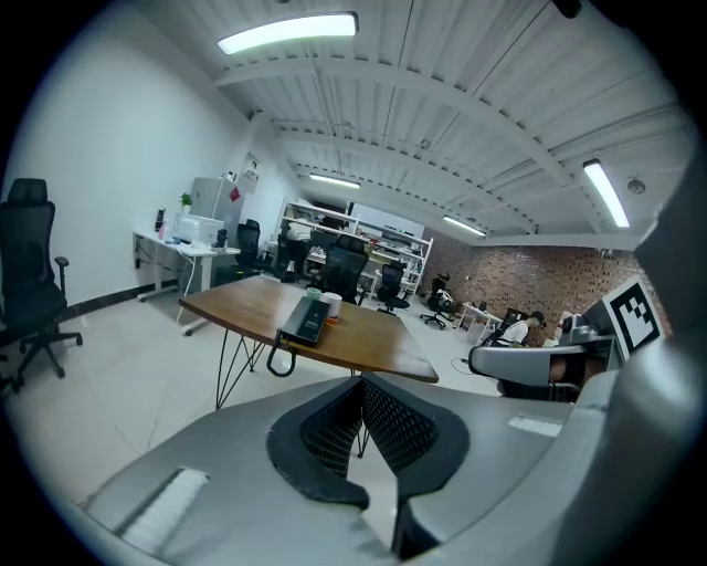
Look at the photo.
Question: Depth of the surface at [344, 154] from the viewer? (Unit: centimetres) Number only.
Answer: 271.8

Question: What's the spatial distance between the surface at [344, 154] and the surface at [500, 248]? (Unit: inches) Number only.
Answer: 159.9

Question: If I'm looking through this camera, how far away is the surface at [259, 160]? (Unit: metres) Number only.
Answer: 2.155

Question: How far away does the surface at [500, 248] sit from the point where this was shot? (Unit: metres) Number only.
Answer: 3.196

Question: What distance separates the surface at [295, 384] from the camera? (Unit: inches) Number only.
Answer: 41.7

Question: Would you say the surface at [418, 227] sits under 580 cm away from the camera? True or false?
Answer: True.

